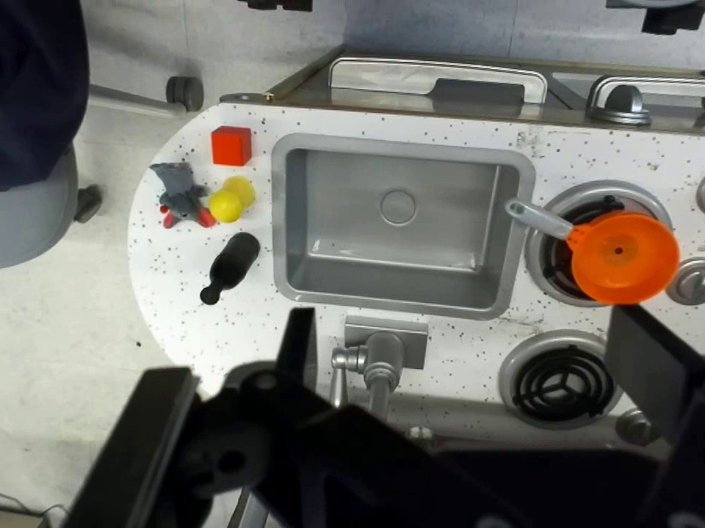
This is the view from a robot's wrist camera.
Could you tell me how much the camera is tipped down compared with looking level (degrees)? 63 deg
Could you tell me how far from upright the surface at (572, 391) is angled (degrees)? 86 deg
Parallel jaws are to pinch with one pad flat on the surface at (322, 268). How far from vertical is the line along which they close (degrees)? 78 deg
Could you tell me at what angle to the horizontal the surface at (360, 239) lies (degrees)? 2 deg
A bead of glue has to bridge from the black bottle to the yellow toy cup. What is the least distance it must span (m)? 0.028m
